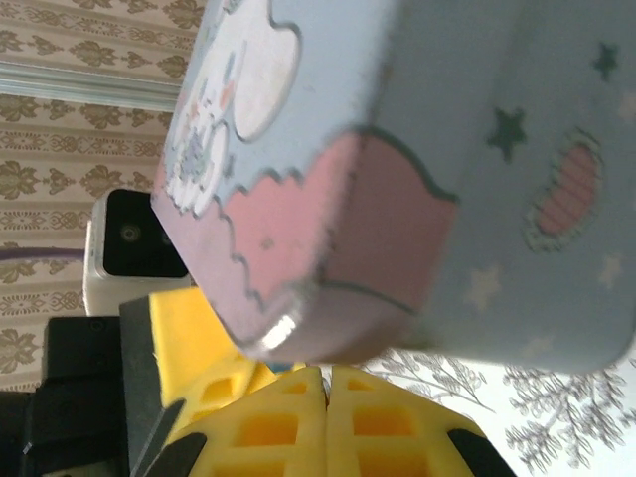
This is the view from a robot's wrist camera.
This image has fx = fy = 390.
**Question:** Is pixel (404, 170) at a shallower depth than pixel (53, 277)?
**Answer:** yes

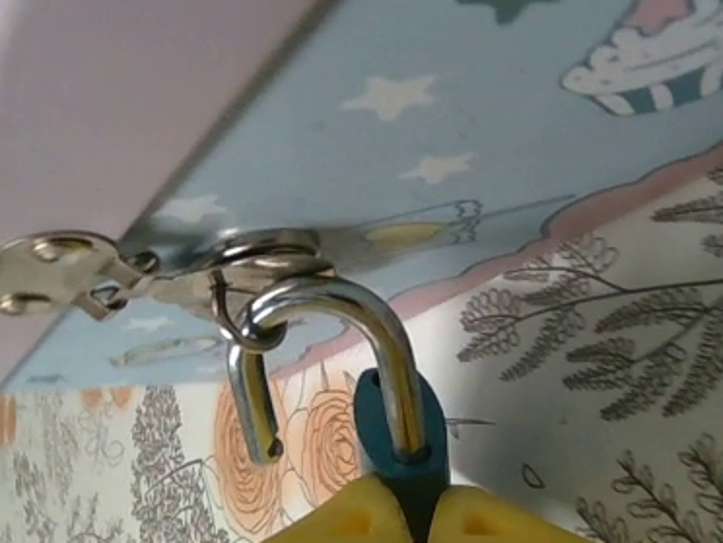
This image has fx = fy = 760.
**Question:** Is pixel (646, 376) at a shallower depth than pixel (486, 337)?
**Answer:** yes

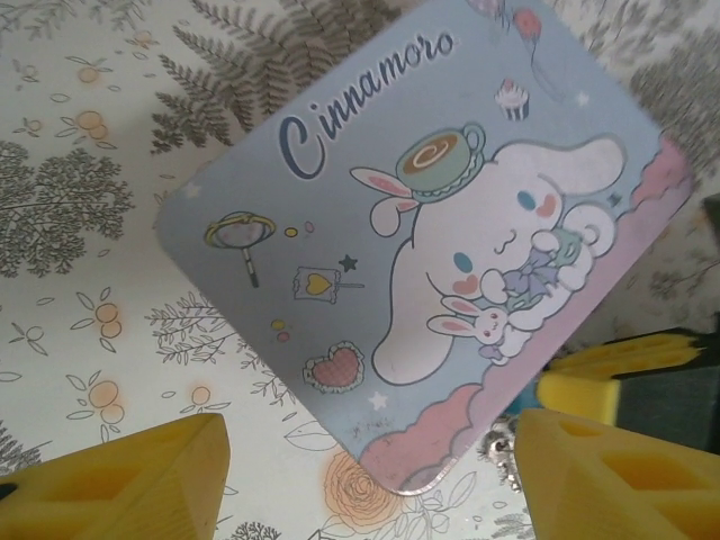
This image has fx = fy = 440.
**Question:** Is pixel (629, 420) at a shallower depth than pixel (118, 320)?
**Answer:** yes

